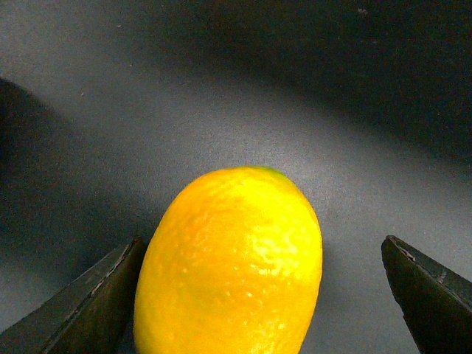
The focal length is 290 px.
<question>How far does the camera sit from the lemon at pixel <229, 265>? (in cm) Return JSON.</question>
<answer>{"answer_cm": 7.1}</answer>
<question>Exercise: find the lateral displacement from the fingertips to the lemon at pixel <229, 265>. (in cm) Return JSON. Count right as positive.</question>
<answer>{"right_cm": -0.9}</answer>
